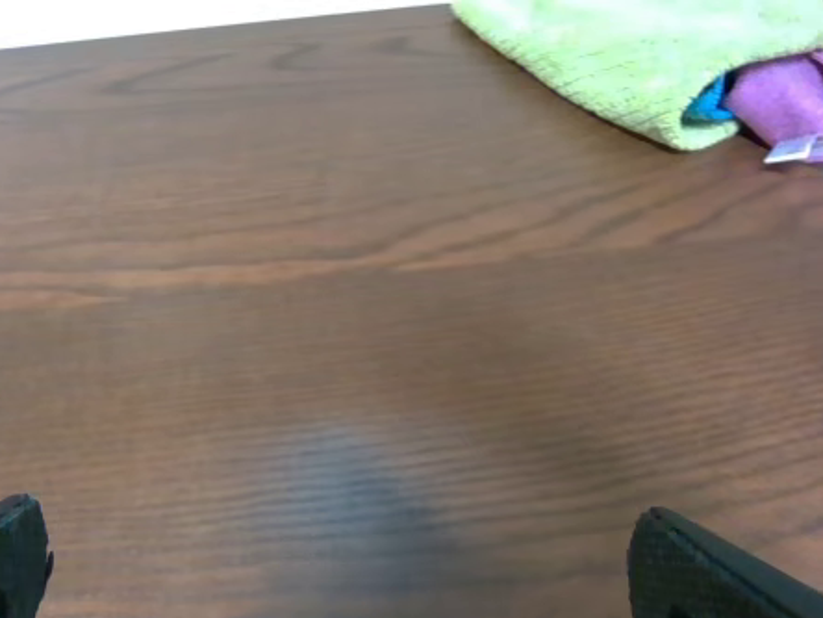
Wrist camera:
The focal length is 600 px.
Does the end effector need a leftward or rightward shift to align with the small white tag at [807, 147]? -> Pretty sure it's right.
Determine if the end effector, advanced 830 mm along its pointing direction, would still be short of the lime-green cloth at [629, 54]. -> Nope.
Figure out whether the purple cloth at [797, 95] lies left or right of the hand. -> Going by the photo, right.
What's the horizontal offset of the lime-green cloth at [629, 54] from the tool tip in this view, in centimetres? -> For the lime-green cloth at [629, 54]: 18.5 cm to the right.
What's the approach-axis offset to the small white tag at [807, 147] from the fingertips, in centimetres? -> Looks like 27.5 cm.
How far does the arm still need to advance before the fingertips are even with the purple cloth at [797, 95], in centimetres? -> The purple cloth at [797, 95] is 30.1 cm ahead.
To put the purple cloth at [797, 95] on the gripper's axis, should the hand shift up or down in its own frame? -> In the gripper's frame, the vertical direction toward the purple cloth at [797, 95] is up.
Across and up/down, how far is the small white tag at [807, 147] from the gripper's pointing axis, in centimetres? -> In the end effector's frame, pointing the fingers straight at the small white tag at [807, 147] calls for a shift of 26.2 cm to the right and 2.6 cm up.
